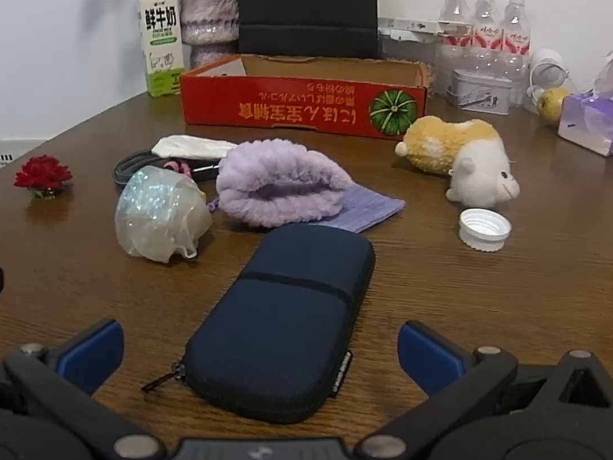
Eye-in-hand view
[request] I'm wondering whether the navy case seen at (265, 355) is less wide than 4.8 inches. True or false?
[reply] True.
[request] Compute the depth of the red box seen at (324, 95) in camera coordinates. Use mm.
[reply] 505
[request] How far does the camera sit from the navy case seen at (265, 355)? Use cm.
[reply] 18.5
